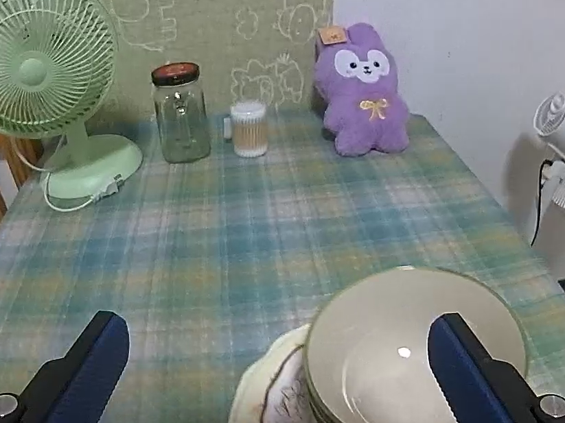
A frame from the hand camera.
**Standing equally far from each, which of the cotton-swab cup at (250, 129) or the purple plush at (366, 97) would call for the longer focal length to fill the shot?**
the cotton-swab cup

**If this photo were rotated 90 degrees counterclockwise, would the cotton-swab cup at (250, 129) end up above or below the green desk fan at (40, 77)?**
above

**After turning the image a quarter turn clockwise, would the cotton-swab cup at (250, 129) sit below or above the green desk fan at (40, 77)?**
below

**Suppose a drawer is sized exactly for the cotton-swab cup at (250, 129). Could the purple plush at (366, 97) go in it?**
no

